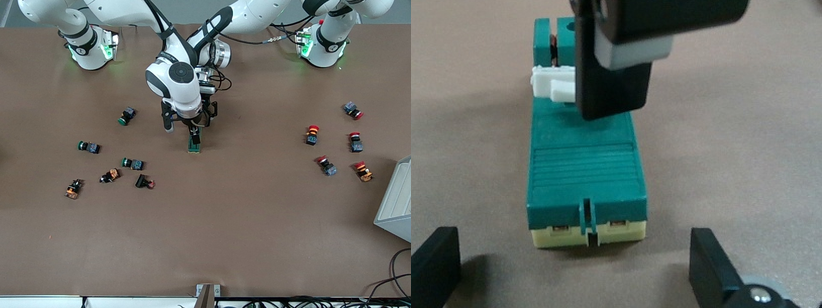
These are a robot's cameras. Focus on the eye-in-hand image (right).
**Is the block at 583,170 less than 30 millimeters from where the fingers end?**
no

